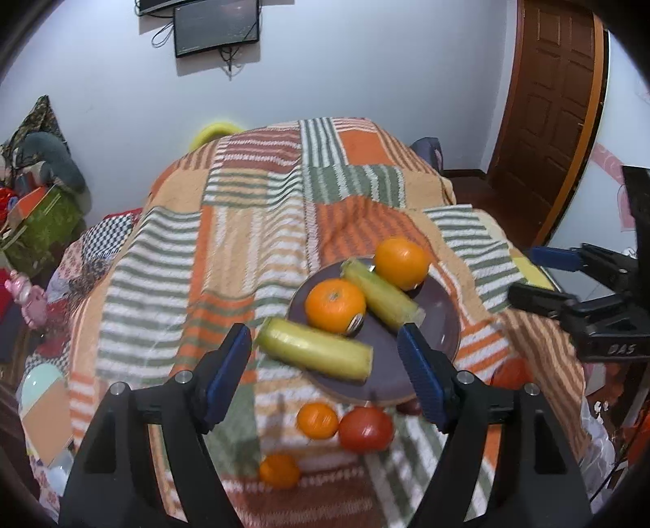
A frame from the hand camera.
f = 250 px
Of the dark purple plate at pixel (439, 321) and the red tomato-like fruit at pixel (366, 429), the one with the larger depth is the dark purple plate.
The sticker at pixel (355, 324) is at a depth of 24 centimetres.
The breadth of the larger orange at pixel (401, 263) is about 7 centimetres.
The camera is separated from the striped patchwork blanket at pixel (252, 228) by 39 centimetres.
